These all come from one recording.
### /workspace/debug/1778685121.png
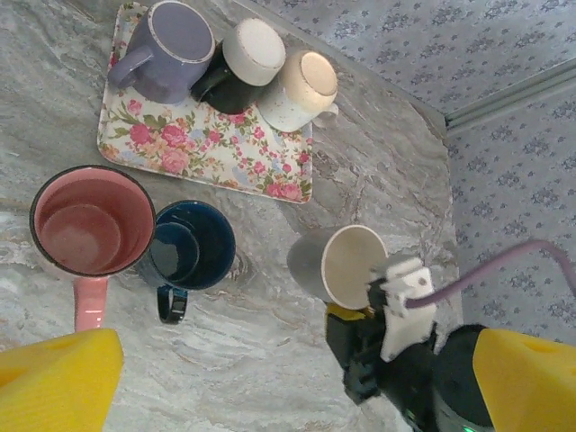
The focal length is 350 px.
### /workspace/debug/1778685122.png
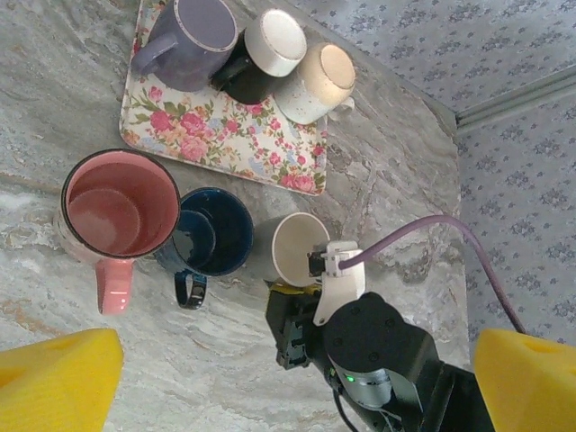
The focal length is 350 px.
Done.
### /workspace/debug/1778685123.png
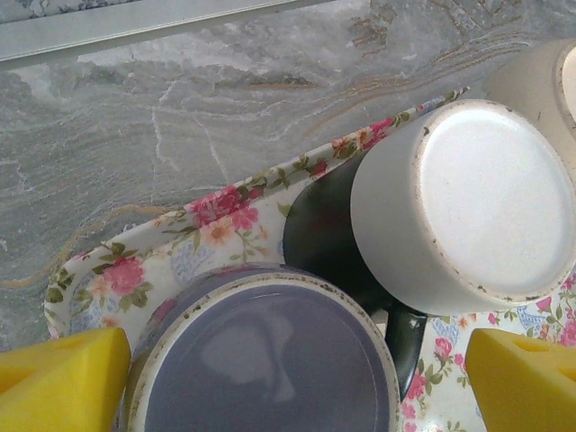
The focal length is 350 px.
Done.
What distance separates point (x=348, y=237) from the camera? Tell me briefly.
The camera is separated from point (x=348, y=237) by 13.2 cm.
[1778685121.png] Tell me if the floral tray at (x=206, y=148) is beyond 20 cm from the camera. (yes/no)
Yes
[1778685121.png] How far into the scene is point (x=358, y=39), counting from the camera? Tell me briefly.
The depth of point (x=358, y=39) is 67.0 cm.
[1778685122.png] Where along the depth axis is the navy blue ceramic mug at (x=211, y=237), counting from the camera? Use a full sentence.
The z-distance from the camera to the navy blue ceramic mug at (x=211, y=237) is 43.1 cm.
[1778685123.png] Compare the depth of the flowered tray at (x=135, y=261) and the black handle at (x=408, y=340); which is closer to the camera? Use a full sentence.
Comparing the flowered tray at (x=135, y=261) and the black handle at (x=408, y=340), the smaller distance from the camera belongs to the black handle.
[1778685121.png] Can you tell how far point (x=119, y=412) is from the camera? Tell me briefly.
The image puts point (x=119, y=412) at a depth of 35.3 cm.
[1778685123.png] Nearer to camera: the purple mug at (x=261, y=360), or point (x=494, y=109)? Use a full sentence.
Measured from the camera, the closer of the purple mug at (x=261, y=360) and point (x=494, y=109) is the purple mug at (x=261, y=360).
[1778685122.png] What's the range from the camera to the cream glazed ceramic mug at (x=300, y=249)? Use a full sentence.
The z-distance from the camera to the cream glazed ceramic mug at (x=300, y=249) is 41.7 cm.
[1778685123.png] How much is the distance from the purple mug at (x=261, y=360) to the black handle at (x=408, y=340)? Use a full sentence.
In the real scene, the purple mug at (x=261, y=360) and the black handle at (x=408, y=340) are separated by 6.4 cm, point to point.
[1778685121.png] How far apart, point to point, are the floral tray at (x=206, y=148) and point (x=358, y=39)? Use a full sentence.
In the real scene, the floral tray at (x=206, y=148) and point (x=358, y=39) are separated by 40.2 cm, point to point.
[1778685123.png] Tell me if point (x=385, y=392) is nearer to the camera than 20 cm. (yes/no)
Yes
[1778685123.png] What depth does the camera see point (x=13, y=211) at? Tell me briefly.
The distance from the camera to point (x=13, y=211) is 16.1 cm.
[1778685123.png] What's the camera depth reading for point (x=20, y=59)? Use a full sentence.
Relative to the camera, point (x=20, y=59) sits at a depth of 17.8 cm.
